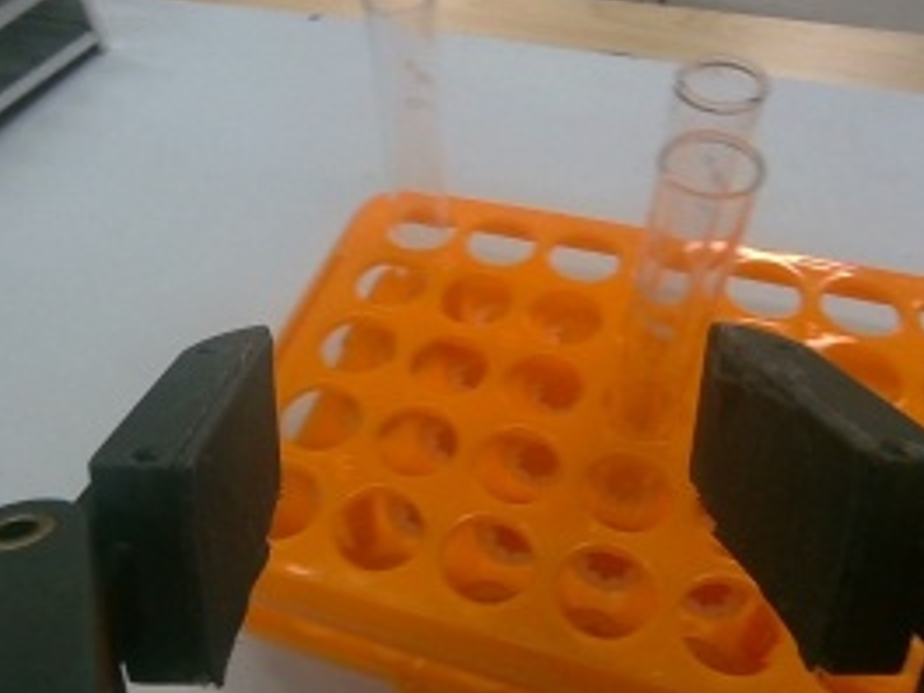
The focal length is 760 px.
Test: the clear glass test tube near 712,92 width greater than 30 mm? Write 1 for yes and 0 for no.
0
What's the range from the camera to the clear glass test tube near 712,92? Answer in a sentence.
The depth is 125 mm.
